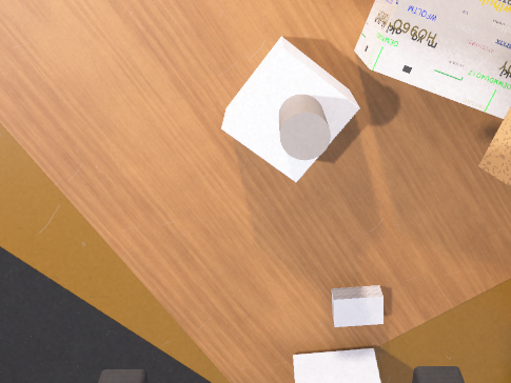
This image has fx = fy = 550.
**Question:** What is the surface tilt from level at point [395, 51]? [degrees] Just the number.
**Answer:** 0

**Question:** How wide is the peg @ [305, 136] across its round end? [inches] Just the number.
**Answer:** 1.1

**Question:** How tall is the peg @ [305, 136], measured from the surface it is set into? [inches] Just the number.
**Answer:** 1.5

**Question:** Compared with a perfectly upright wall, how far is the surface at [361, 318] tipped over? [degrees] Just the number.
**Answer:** 90

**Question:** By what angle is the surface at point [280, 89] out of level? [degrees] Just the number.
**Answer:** 0

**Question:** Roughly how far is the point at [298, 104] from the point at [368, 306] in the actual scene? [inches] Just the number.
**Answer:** 7.6

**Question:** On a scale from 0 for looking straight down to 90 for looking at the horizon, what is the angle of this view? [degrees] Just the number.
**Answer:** 24

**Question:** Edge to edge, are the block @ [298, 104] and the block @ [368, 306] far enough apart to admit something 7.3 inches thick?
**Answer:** nope

